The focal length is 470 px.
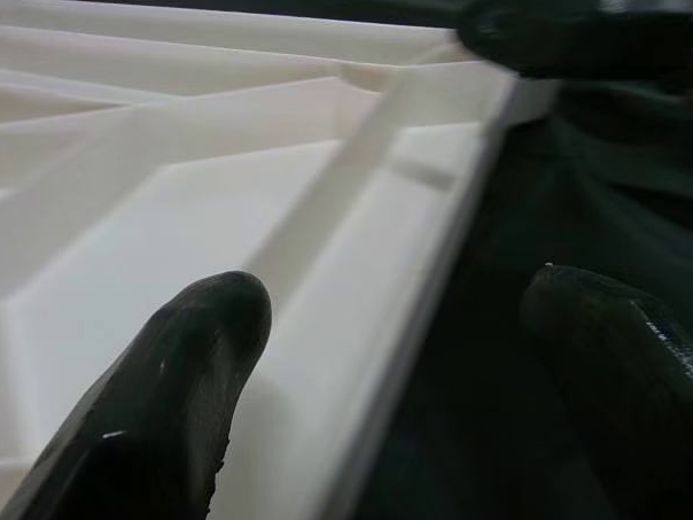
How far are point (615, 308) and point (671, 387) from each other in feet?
0.048

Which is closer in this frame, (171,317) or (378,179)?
(171,317)

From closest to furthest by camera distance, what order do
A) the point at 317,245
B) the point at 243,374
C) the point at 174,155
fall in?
the point at 243,374
the point at 317,245
the point at 174,155

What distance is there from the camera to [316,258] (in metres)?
0.156

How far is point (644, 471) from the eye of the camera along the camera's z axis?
63mm

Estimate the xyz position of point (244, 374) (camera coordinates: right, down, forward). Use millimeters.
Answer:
(-19, 22, 89)

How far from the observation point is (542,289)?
93 millimetres

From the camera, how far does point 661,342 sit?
0.064 meters

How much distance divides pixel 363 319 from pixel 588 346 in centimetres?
7.1

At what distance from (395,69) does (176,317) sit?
0.568 feet

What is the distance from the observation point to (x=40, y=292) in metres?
0.155

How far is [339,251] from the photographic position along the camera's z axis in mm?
159

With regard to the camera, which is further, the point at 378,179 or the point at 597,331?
the point at 378,179

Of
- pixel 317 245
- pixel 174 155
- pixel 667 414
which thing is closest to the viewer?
pixel 667 414

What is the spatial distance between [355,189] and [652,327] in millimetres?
126

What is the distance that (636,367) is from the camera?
2.54 inches

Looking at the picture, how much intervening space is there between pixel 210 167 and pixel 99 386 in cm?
15.4

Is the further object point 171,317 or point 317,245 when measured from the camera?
point 317,245

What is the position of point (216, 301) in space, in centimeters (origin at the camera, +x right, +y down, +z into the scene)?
(-2.2, 0.7, 7.9)

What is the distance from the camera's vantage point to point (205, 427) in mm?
69

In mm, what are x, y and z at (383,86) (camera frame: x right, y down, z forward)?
(17, -76, 206)

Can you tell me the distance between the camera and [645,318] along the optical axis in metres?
0.067

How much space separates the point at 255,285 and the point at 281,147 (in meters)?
0.126
